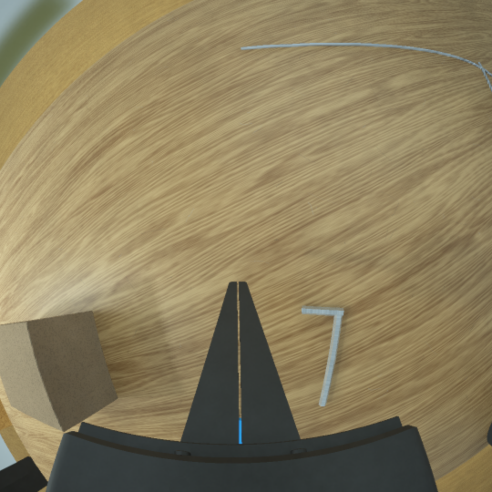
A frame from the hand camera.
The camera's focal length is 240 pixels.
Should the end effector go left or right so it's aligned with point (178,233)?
left
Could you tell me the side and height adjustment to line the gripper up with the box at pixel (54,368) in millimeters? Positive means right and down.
(-159, 76)
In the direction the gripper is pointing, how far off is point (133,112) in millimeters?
158
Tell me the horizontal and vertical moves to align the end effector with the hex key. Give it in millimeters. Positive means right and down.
(72, 51)
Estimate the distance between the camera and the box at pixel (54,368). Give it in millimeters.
152
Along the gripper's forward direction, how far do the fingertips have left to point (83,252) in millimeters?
81
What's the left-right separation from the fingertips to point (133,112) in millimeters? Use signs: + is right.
-116
